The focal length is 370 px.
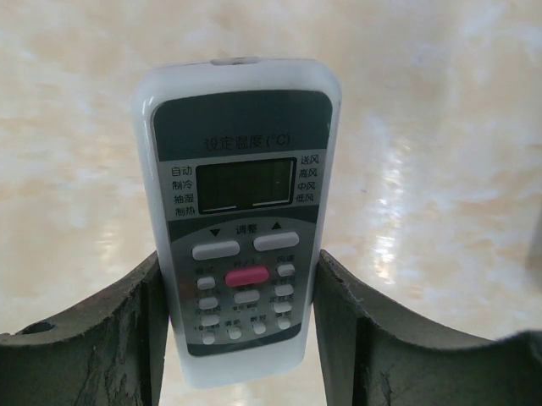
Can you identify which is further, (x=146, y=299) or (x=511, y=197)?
(x=511, y=197)

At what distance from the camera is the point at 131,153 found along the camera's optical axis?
0.693 ft

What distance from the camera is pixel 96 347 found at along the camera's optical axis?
6.5 centimetres

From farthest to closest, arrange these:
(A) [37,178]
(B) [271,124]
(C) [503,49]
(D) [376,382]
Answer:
(A) [37,178] > (C) [503,49] > (B) [271,124] > (D) [376,382]

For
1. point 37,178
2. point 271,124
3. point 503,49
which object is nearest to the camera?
point 271,124

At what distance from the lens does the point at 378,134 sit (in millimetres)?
201

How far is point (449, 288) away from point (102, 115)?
0.23 m

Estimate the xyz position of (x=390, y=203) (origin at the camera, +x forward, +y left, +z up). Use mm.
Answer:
(208, -67, 0)

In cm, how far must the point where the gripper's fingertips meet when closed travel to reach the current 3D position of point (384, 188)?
9.9

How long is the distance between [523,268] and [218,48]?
0.21m

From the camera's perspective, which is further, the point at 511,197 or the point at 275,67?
the point at 511,197

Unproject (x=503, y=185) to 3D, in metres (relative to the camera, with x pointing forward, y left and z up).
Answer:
(0.203, -0.126, 0.009)

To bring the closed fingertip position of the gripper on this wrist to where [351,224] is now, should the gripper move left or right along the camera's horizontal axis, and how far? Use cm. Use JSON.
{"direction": "right", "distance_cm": 5.7}

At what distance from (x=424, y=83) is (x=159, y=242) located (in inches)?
6.39

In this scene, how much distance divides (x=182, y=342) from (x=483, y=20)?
0.21 meters

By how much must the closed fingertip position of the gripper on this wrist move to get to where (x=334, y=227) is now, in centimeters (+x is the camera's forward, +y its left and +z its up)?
(6.5, -4.7, 0.7)

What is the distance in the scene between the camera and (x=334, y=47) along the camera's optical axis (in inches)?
7.64

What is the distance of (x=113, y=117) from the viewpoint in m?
0.21

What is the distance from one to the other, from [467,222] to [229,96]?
0.573ft

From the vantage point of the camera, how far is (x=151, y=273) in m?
0.11

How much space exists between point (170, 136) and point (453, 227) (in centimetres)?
17.8

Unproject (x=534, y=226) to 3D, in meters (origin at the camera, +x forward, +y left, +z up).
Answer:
(0.206, -0.145, -0.013)

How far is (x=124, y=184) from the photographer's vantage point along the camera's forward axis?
215 mm

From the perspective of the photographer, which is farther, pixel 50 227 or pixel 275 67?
pixel 50 227

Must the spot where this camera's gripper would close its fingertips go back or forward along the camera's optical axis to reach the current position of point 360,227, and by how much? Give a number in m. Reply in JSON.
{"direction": "forward", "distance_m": 0.064}

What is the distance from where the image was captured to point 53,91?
20.7 centimetres

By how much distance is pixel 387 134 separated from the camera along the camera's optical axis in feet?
0.66
